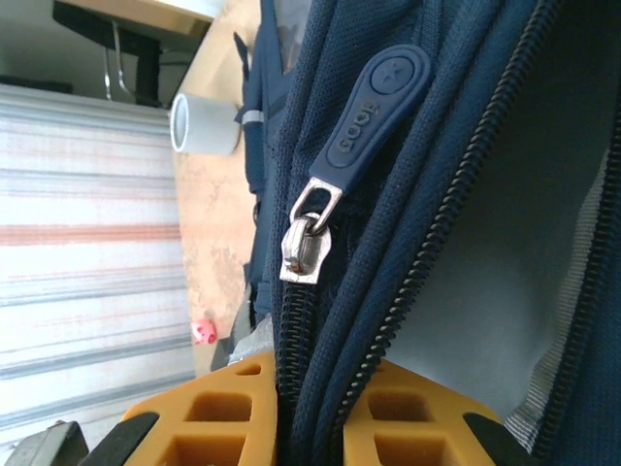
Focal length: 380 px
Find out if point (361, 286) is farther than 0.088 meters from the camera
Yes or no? no
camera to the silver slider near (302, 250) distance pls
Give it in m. 0.073 meters
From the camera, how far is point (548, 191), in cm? 15.3 centimeters
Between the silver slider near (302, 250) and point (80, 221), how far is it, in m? 0.759 meters
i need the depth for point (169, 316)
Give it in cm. 75.0 centimeters
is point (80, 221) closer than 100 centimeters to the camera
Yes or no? yes
